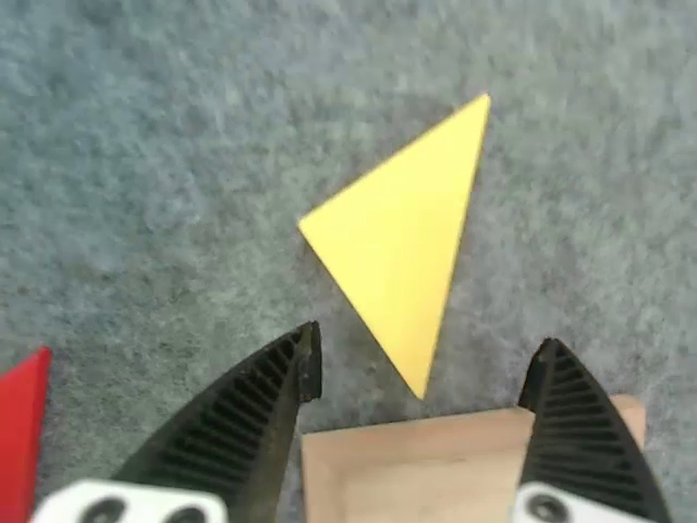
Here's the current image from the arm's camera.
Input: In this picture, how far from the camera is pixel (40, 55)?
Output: 0.146 m
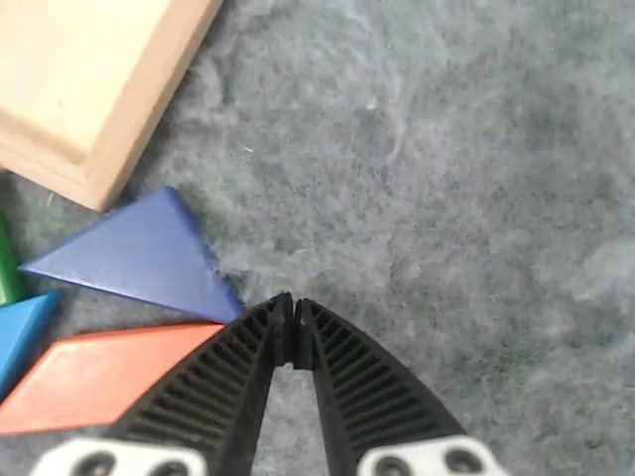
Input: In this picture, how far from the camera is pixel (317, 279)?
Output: 0.146 m
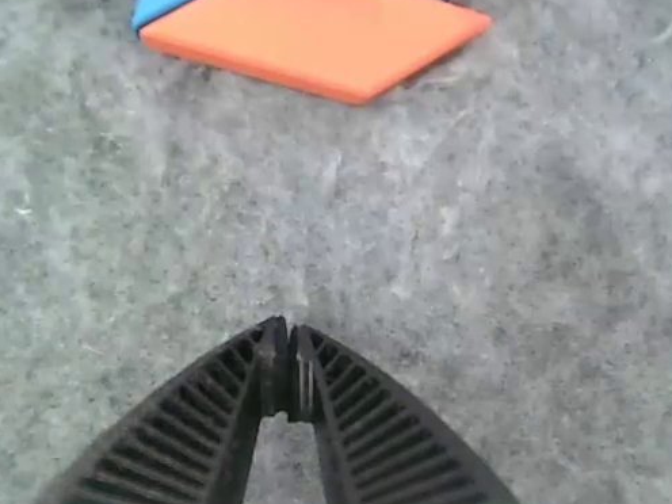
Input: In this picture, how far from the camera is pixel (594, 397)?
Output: 0.152 m
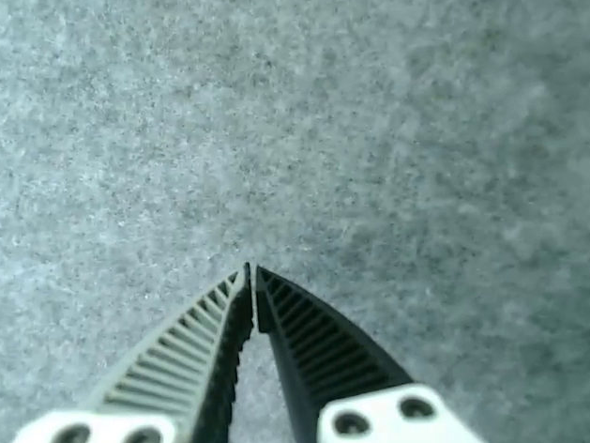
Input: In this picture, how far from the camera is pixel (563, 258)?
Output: 0.127 m
